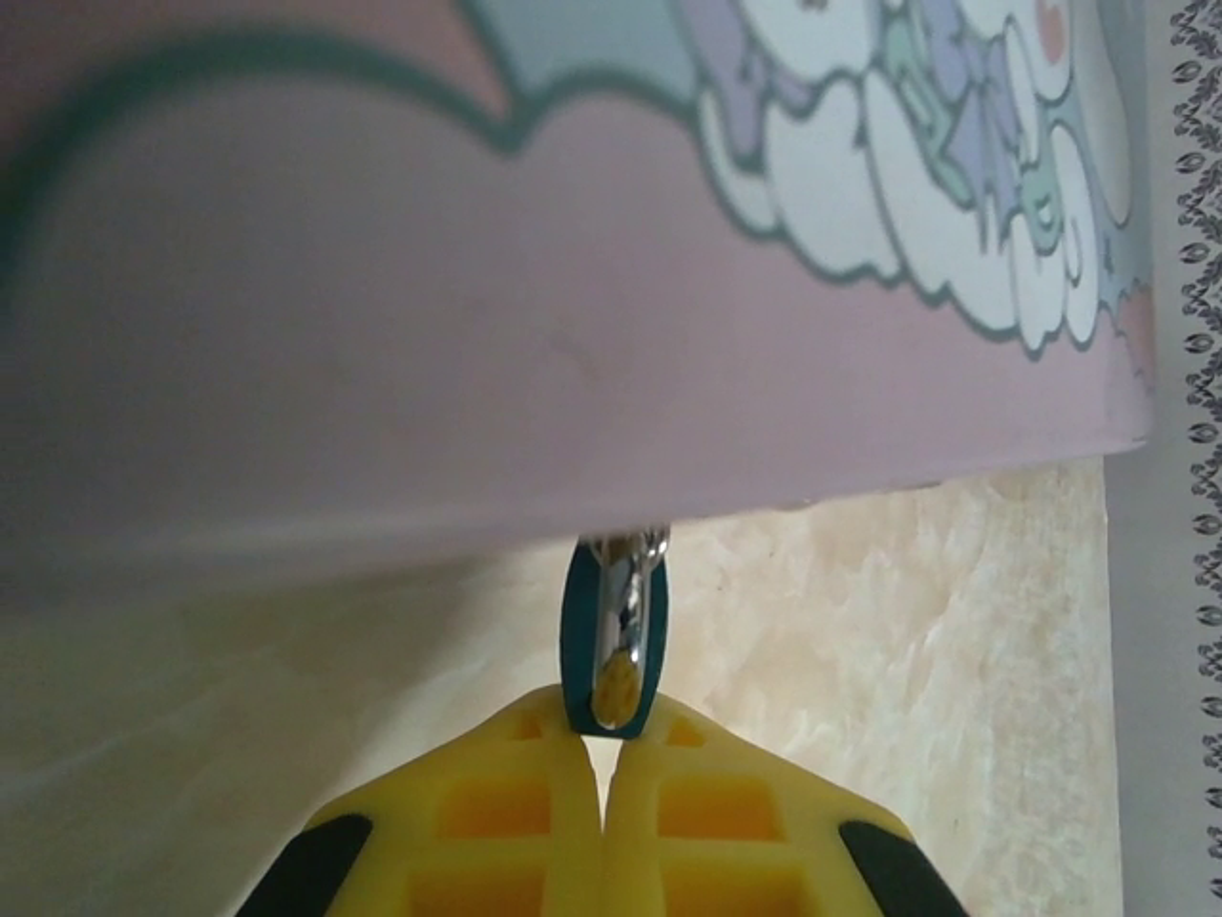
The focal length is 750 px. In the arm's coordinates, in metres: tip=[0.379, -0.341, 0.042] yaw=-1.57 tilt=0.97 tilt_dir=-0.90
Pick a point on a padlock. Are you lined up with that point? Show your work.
Padlock: at (613, 640)
Spot straight below the gripper: (479, 708)
Gap right in the image: about -0.012 m (as if seen from straight overhead; perspective puts the point's pixel right of the landing spot)
Gap up in the image: about 0.014 m
Image right, in the arm's axes = (cos(yaw), sin(yaw)) = (cos(-1.57), sin(-1.57)) = (0.001, -1.000)
Image up, in the arm's axes = (-sin(yaw), cos(yaw)) = (1.000, 0.001)
Move = gap right * image right + gap up * image up = -0.012 * (0.001, -1.000) + 0.014 * (1.000, 0.001) = (0.014, 0.012) m
Target = tip + move = (0.379, -0.341) + (0.014, 0.012) = (0.393, -0.329) m
Distance to move = sqrt(0.014^2 + 0.012^2) = 0.018 m
Lined up (within 0.02 m)? 0.018 < 0.02, so yes
